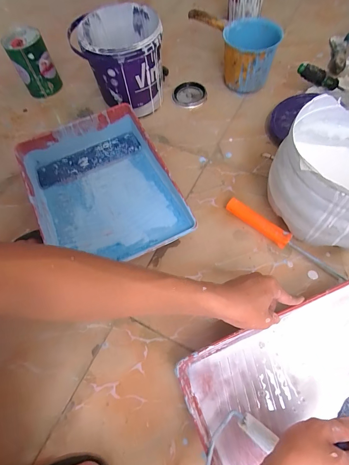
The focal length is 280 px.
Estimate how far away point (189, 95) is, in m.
0.782
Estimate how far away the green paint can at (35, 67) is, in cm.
78.7
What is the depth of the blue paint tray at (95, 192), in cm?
60.5
